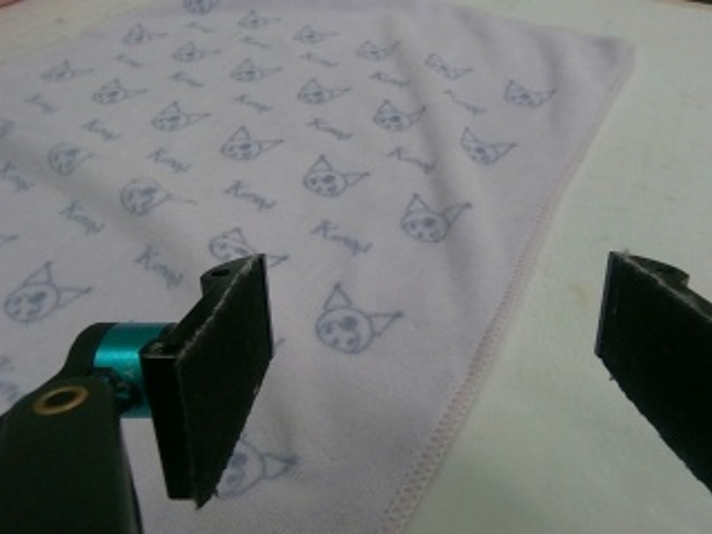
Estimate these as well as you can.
Question: Guess how far the surface at (183,301) is from the lens. (in mm)
Answer: 185 mm

Question: how about the surface at (141,112), is it farther than 690 mm from the camera
Answer: No

Question: Tell which is farther away: the surface at (183,339) or the surface at (428,85).
Answer: The surface at (428,85)

Question: Give the depth of the surface at (5,250) relative to the camera. (in mm)
Answer: 210 mm

Question: The surface at (481,110) or the surface at (421,477), which one's closer?
Answer: The surface at (421,477)

Question: Find the real distance, not the image one, between the surface at (428,85) and the surface at (141,112). (in mm)
Answer: 166 mm

Question: Estimate the real-world distance between the surface at (5,250) and the surface at (421,477). (in mm)
Answer: 193 mm

